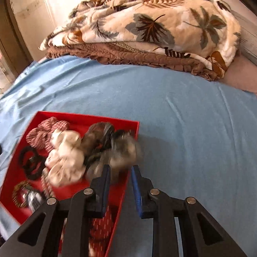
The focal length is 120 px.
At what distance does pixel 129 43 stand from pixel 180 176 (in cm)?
39.3

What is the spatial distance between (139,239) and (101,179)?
0.129 meters

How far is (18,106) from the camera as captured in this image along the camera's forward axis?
27.1 centimetres

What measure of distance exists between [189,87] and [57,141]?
0.344 meters

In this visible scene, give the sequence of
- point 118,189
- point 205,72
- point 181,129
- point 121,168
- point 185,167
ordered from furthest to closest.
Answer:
point 205,72
point 181,129
point 185,167
point 118,189
point 121,168

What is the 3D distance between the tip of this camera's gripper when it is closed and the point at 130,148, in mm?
29

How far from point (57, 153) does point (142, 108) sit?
188 millimetres

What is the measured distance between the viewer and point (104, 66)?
38.6 centimetres

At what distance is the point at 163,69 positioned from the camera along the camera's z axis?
36.3 centimetres

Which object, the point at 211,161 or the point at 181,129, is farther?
the point at 181,129

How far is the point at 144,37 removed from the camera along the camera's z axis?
28.2 cm

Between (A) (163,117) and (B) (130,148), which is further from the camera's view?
(A) (163,117)

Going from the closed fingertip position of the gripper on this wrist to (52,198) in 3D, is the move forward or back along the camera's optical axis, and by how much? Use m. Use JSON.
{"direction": "back", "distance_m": 0.069}

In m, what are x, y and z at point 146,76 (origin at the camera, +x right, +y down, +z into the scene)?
(0.054, -0.155, 0.333)

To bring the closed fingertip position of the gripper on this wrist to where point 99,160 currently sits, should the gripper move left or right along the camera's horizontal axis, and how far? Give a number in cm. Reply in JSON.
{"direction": "left", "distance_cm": 2.7}

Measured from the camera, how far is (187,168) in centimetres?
18.1

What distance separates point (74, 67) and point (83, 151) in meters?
0.365

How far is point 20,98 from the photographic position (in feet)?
1.046

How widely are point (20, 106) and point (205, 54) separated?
640mm

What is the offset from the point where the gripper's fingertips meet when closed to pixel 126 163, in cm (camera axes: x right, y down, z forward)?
(0.7, -0.6, 0.8)

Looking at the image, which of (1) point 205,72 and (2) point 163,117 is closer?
(2) point 163,117

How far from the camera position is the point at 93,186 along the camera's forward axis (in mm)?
79

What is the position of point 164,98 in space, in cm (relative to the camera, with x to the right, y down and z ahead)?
(8.5, -7.1, 27.4)

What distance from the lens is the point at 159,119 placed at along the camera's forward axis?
0.787 ft

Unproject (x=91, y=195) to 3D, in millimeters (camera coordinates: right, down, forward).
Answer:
(-23, 42, 66)

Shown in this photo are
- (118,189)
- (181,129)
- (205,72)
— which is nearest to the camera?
(118,189)

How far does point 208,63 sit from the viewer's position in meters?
0.305
